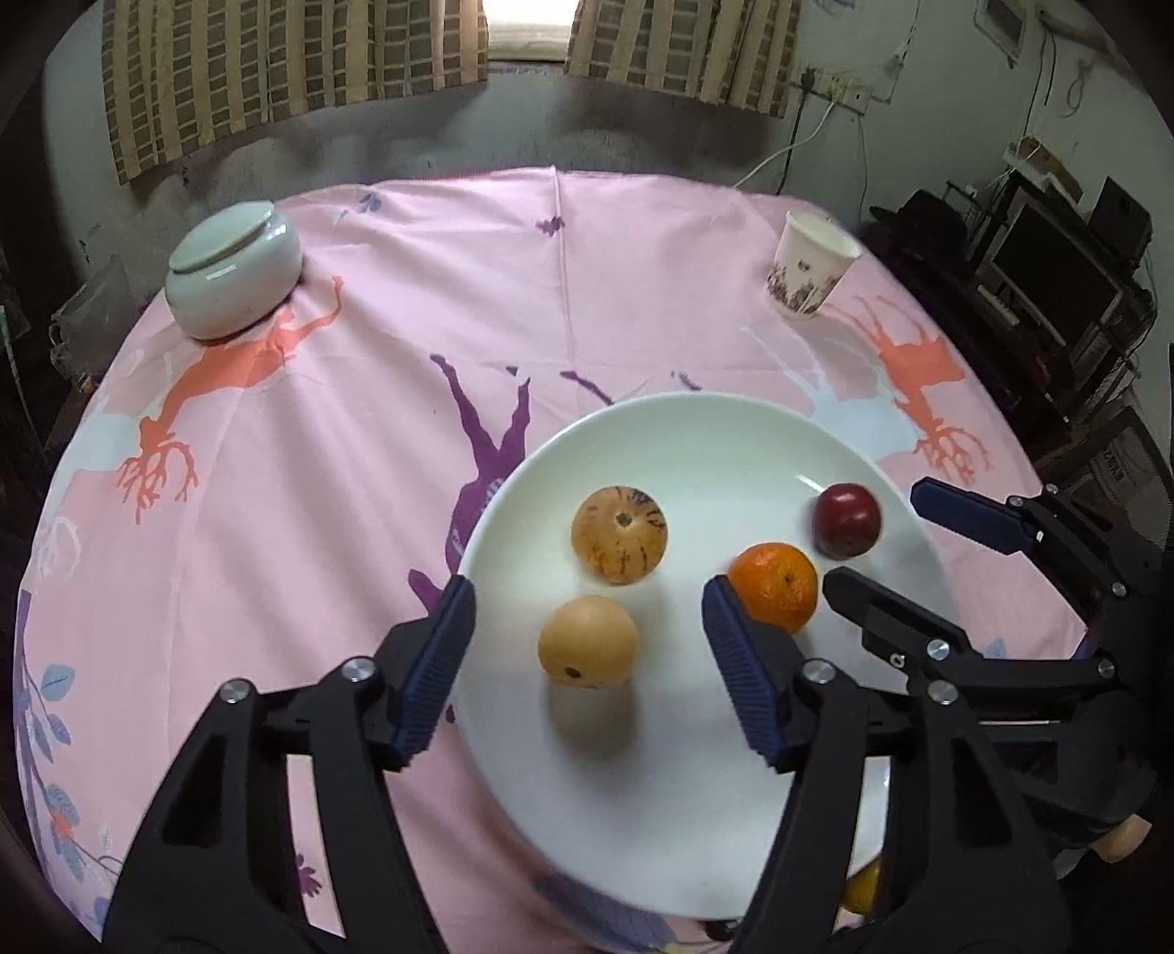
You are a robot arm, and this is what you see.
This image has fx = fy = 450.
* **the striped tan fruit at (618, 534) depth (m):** 0.18
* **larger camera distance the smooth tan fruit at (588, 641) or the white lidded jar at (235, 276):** white lidded jar
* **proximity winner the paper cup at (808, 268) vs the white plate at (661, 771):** white plate
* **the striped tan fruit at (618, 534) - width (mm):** 41
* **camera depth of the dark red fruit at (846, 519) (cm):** 20
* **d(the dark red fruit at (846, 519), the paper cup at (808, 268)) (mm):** 225
